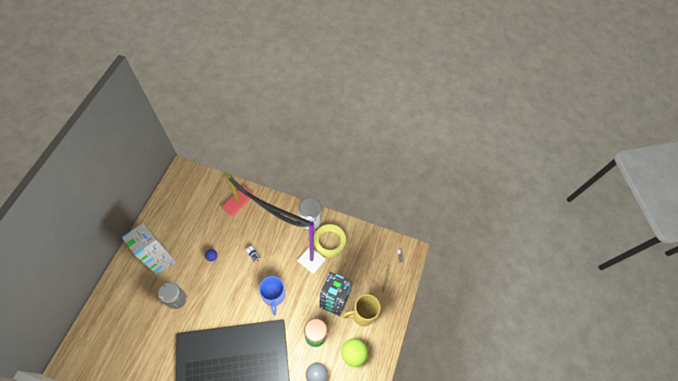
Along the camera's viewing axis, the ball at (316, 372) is one hundred twenty-six centimetres out.
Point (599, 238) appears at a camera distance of two hundred thirty-two centimetres.
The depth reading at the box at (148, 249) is one hundred twenty-seven centimetres.
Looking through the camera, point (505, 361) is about two hundred three centimetres away.
